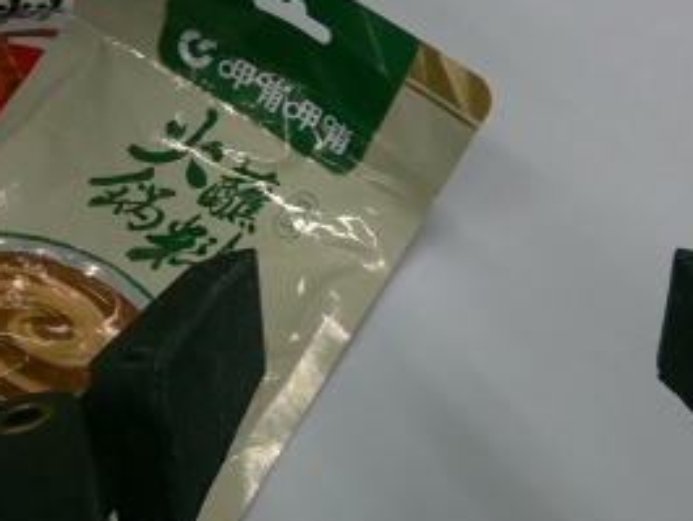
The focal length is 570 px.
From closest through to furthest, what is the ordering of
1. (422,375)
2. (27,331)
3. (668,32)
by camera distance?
(27,331) → (422,375) → (668,32)

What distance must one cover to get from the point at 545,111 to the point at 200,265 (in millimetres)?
178

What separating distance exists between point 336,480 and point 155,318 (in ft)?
0.296

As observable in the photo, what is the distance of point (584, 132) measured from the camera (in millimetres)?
220

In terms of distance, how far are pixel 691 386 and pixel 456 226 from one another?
0.113 metres

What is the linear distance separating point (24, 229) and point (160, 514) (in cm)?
10.9

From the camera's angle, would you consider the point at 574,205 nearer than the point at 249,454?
No

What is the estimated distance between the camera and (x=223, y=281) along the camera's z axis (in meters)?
0.088

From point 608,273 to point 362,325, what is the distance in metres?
0.087

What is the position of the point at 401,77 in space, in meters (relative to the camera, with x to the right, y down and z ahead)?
(0.018, -0.059, 0.180)

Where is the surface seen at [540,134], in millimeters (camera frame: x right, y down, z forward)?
(77, -50, 218)

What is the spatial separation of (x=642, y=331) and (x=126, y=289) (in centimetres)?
15.5

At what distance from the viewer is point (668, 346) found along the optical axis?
9.5cm

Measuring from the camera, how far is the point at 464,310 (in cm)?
17.8

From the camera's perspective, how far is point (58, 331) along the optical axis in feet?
0.479

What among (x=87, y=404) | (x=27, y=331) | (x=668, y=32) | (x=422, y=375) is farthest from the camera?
(x=668, y=32)

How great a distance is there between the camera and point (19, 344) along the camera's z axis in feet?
0.472

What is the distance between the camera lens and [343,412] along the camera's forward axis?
0.160 metres

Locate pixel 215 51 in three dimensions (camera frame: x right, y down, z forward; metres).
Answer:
(-0.042, -0.069, 0.190)

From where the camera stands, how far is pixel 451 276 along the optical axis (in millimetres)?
184

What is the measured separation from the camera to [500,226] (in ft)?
0.639

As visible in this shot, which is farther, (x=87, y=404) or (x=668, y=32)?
(x=668, y=32)

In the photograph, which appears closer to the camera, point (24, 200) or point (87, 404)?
point (87, 404)
